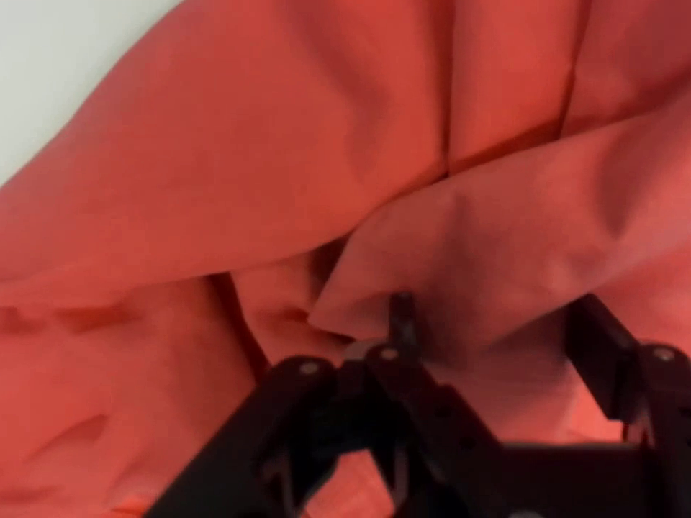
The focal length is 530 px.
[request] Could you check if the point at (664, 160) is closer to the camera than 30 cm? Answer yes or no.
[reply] Yes
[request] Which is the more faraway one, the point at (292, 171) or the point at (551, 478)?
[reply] The point at (292, 171)
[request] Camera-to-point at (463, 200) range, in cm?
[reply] Roughly 15.3 cm
